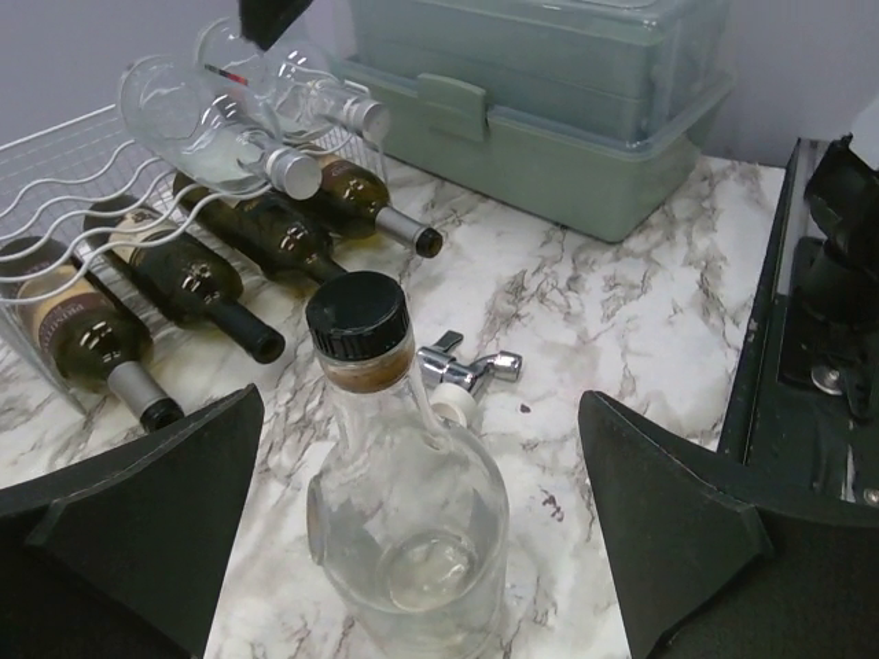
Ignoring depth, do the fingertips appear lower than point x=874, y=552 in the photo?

No

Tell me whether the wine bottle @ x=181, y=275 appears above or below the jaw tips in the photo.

Above

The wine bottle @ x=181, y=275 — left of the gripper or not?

Yes

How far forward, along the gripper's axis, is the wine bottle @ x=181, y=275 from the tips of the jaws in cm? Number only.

26.0

